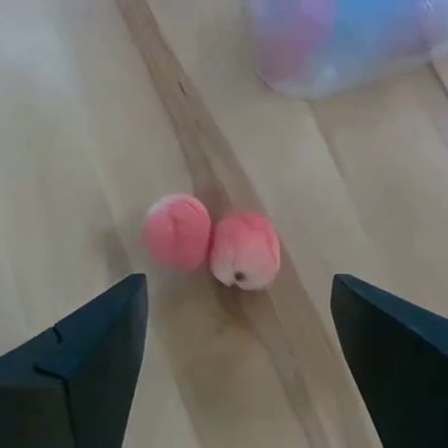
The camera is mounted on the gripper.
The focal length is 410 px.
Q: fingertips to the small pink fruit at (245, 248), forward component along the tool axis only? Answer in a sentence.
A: The along-axis distance from the fingertips to the small pink fruit at (245, 248) works out to 27 millimeters.
